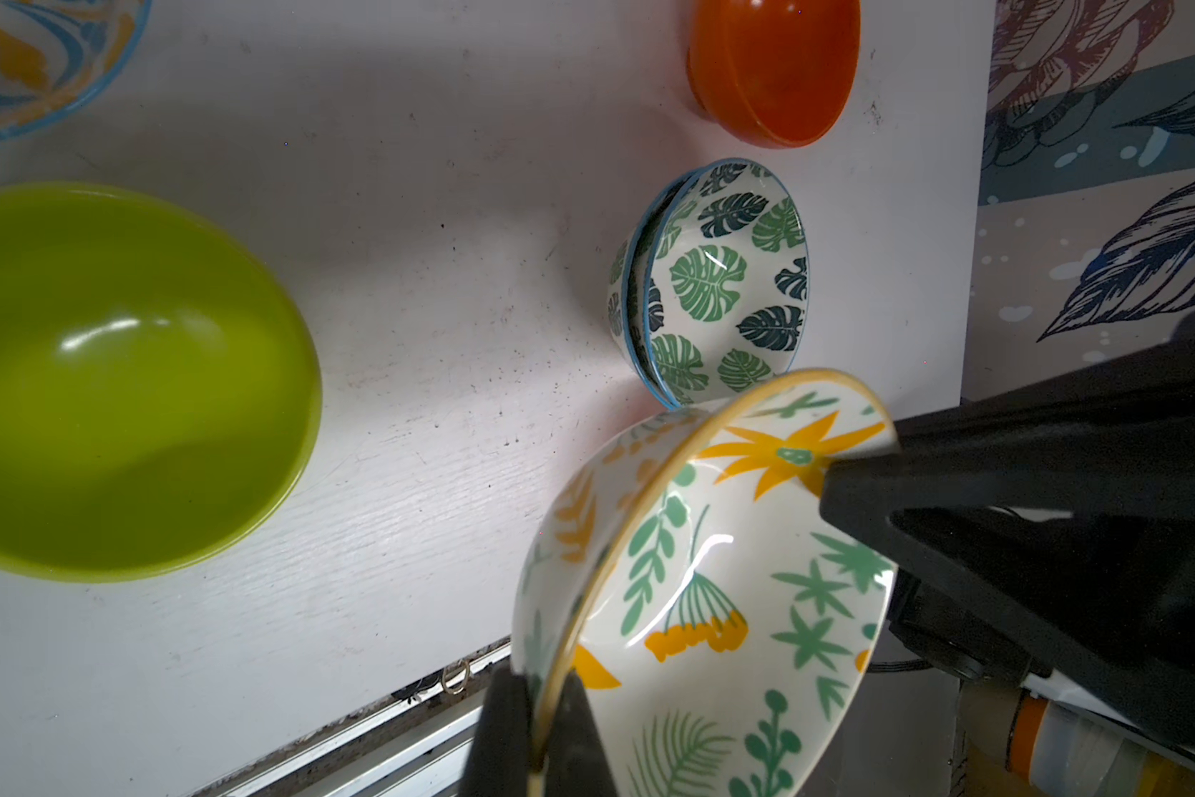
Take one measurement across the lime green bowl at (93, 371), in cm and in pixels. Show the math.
True size ≈ 10.9 cm
Edge pixels: (91, 185), (91, 581)
Size in pixels = 581 − 185 = 396 px
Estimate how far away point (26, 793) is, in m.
0.196
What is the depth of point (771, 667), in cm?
14.5
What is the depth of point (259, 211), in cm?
20.0
